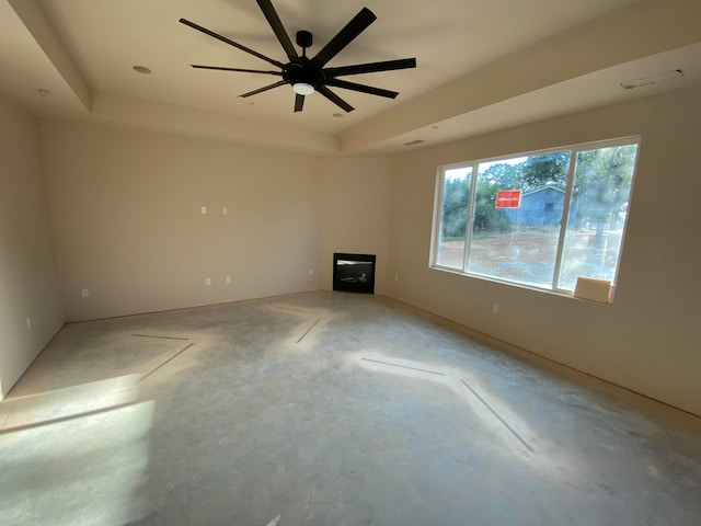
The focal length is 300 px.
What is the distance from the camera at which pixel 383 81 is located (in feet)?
10.3

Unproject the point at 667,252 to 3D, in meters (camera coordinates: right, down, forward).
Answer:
(2.73, -0.09, 2.55)

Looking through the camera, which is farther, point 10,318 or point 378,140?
point 378,140

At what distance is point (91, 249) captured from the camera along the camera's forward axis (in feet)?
13.5

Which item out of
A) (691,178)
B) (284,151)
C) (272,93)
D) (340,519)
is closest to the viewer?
(340,519)

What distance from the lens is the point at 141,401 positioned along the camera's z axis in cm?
244

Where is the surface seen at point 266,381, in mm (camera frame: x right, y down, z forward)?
(-783, 1110, 2770)

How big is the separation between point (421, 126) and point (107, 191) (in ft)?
14.2

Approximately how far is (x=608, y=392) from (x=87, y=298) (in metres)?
6.29

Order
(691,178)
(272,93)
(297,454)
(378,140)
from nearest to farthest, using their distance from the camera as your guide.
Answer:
(297,454)
(691,178)
(272,93)
(378,140)

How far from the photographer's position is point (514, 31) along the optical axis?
7.40ft

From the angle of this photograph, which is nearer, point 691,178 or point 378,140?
point 691,178

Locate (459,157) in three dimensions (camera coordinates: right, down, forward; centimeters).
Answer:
(158, -153, 429)

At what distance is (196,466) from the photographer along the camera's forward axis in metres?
1.83

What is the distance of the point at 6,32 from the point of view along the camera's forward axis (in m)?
1.88

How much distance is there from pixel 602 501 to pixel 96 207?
5880mm

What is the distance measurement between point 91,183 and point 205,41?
114 inches

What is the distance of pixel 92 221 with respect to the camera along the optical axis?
13.4 feet

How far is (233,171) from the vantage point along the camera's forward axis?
196 inches

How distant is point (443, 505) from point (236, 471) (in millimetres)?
1214

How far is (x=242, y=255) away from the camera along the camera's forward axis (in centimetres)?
526

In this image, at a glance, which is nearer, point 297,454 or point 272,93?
point 297,454

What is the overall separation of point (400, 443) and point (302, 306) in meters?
3.28
